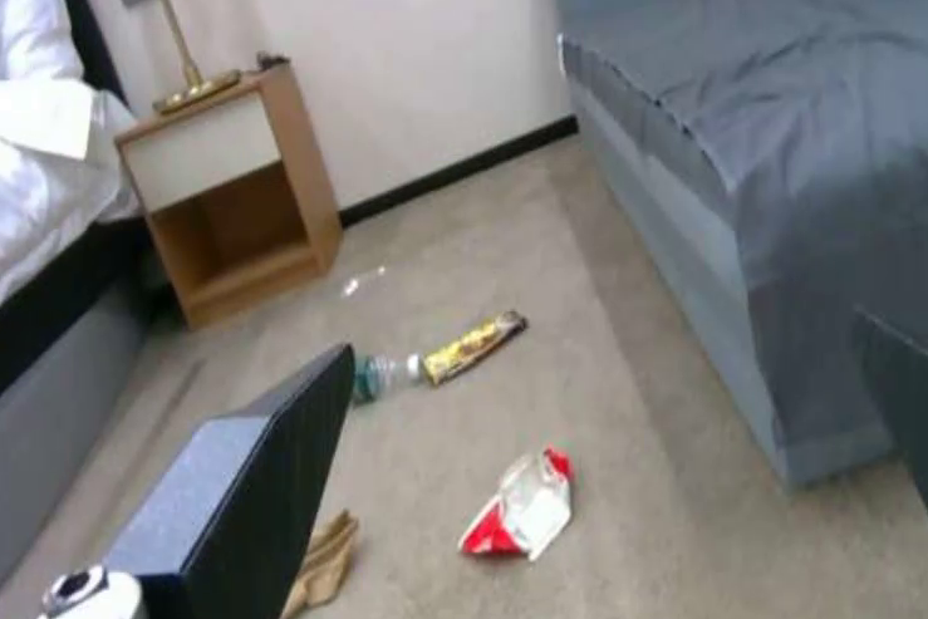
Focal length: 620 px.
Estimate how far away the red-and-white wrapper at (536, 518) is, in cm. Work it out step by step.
True span ≈ 8.8 cm
Opposite edges: (497, 492), (559, 533)
Span in the image = √((559 - 497)² + (533 - 492)²) = 74 px
Depth = focal length · true span / span in the image = 620 · 8.8 / 74 = 73.7 cm
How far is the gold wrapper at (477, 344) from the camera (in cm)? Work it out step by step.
True span ≈ 19.9 cm
Opposite edges: (427, 373), (524, 318)
Span in the image = √((524 - 427)² + (373 - 318)²) = 112 px
Depth = focal length · true span / span in the image = 620 · 19.9 / 112 = 110.2 cm
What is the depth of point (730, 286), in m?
0.664
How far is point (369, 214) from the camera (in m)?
2.063
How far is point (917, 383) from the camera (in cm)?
10.7
